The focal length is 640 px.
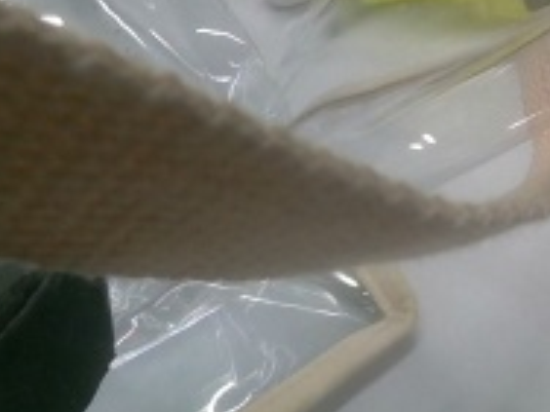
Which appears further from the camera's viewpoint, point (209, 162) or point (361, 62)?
point (361, 62)

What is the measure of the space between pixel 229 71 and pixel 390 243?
0.700 ft

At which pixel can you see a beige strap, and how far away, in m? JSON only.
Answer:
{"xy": [86, 170], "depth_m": 0.037}

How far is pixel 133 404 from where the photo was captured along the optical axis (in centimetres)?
15.7

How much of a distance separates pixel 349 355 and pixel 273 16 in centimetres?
17.7

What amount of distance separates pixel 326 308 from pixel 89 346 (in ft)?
0.34

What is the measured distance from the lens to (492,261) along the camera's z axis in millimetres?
203

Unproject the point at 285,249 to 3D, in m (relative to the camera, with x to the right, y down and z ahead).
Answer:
(0.001, 0.004, 0.054)

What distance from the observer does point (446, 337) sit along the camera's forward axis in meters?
0.18

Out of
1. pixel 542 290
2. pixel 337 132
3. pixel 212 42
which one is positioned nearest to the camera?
pixel 542 290

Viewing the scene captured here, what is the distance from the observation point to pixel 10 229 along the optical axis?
0.139 feet

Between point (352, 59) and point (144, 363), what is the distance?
16.5cm

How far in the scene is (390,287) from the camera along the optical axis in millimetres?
182

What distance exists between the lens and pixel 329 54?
0.28m

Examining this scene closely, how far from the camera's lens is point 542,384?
0.17 metres

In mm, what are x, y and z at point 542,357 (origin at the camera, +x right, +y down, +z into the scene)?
(79, 45, 180)

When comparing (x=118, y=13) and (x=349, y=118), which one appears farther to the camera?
(x=118, y=13)

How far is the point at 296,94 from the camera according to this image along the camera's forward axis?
0.25 metres
